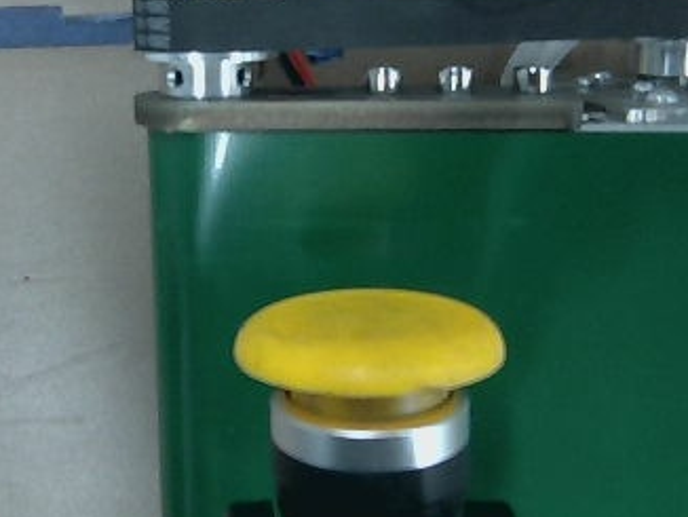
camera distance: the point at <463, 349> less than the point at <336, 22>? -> yes
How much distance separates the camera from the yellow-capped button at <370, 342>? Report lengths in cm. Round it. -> 14
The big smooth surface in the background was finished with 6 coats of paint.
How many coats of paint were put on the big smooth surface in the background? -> It was finished with 6 coats of paint.
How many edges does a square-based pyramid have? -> Eight edges
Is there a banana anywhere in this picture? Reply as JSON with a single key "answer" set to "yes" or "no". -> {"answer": "no"}
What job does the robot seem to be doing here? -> Possibly pressing a button
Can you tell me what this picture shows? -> A rounded yellow cap sits on a silver and black base in front of a glossy green surface, with metal fittings and a dark bar along the top.
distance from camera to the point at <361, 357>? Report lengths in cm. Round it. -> 14
